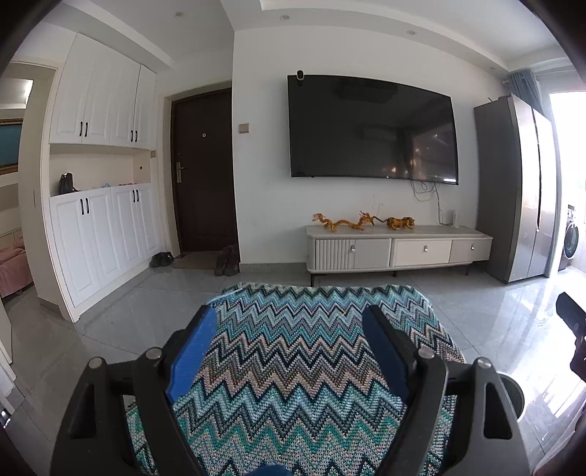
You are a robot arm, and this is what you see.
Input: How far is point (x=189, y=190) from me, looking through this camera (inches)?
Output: Roughly 95.8 inches.
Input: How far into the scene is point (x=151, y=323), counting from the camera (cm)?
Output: Roughly 121.8 centimeters.
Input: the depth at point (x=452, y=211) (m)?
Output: Roughly 1.742 meters.
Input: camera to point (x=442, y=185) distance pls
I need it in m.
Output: Roughly 1.685 meters.
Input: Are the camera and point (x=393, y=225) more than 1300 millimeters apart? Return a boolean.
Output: True
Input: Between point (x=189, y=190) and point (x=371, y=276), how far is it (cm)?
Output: Roughly 218.6 centimeters.
